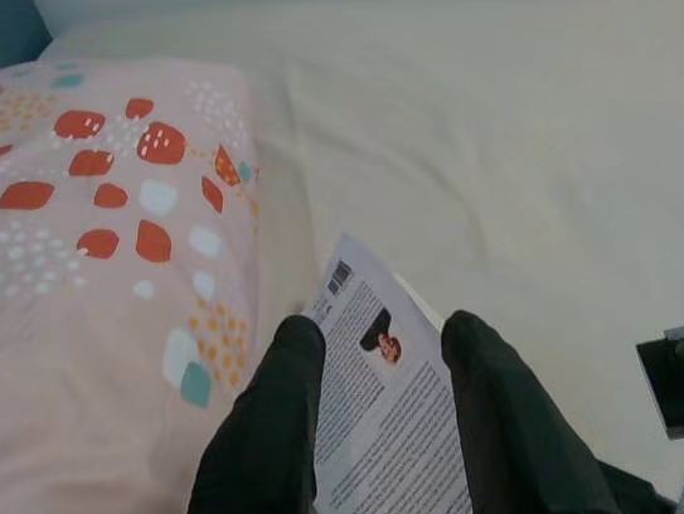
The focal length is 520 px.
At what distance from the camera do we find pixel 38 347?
219mm

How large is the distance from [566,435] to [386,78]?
1.903 ft

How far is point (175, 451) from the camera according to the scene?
0.22m

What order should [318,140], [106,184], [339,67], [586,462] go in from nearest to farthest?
[586,462] < [106,184] < [318,140] < [339,67]

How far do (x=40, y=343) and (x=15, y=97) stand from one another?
237mm

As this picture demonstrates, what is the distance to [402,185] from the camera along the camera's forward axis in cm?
46.9

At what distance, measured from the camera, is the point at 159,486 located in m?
0.20

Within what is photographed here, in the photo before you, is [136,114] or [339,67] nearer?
[136,114]

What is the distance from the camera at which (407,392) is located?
285mm

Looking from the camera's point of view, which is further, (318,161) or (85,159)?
(318,161)

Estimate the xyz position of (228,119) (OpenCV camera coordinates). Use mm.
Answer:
(-93, -113, 420)

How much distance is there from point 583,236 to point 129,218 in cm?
34.5

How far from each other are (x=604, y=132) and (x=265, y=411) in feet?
1.79

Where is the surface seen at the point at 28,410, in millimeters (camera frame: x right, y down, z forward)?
(-119, 58, 195)

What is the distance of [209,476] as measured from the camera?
66mm

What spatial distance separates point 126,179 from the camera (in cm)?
31.7

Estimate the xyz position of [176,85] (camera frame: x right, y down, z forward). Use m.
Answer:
(-0.131, -0.136, 0.406)

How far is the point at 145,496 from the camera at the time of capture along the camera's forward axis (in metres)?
0.20

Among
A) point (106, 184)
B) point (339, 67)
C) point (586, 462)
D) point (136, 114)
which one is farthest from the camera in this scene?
point (339, 67)

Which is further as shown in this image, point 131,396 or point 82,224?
point 82,224

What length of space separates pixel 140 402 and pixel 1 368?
0.180 feet

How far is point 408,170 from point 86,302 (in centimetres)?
31.8

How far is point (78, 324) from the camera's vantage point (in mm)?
236
